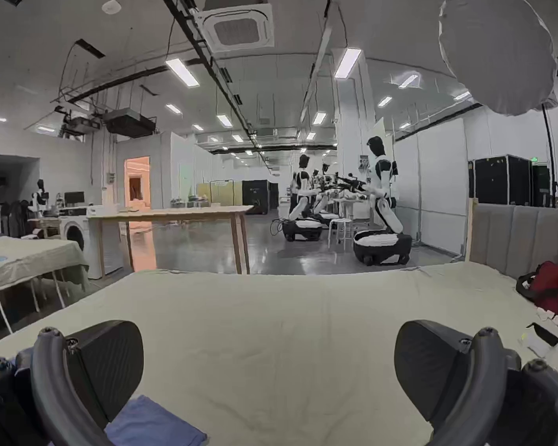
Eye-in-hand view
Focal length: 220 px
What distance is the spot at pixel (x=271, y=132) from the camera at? 8185 mm
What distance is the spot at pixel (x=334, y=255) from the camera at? 3019 mm
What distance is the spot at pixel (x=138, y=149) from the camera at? 6170 mm
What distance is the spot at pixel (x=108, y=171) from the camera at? 5795 mm
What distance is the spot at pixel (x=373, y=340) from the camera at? 538 mm
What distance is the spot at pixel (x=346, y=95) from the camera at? 5378 mm
